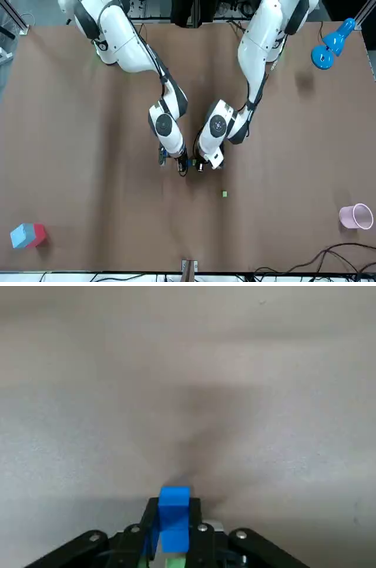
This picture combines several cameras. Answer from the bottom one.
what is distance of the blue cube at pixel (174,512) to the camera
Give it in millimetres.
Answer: 132
